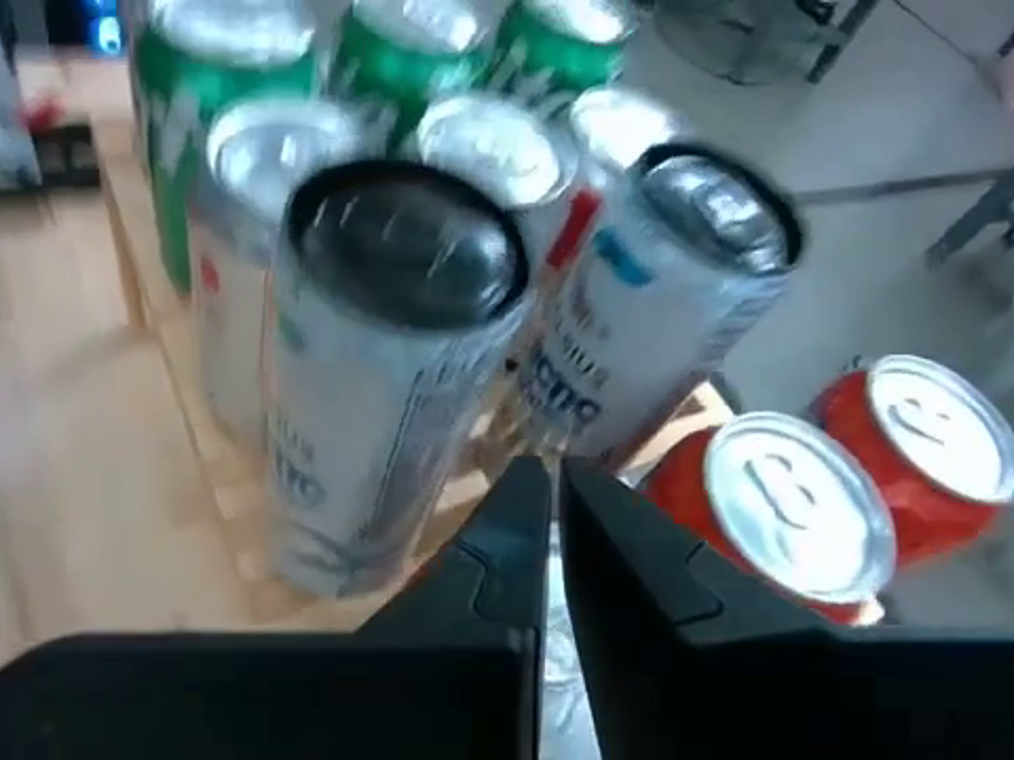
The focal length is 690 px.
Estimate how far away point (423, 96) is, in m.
0.268
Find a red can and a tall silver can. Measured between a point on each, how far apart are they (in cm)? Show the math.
Red can: at (934, 444), depth ≈ 20.9 cm
Tall silver can: at (277, 138), depth ≈ 20.4 cm
Gap in the image plane ≈ 22.0 cm
Depth gap = 20.9 − 20.4 = 0.5 cm
Straight-line distance = √(gap in the image plane² + depth gap²) = √(22.0² + 0.5²) = 22.0 cm
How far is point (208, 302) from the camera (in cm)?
21.8
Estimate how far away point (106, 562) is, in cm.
38.5
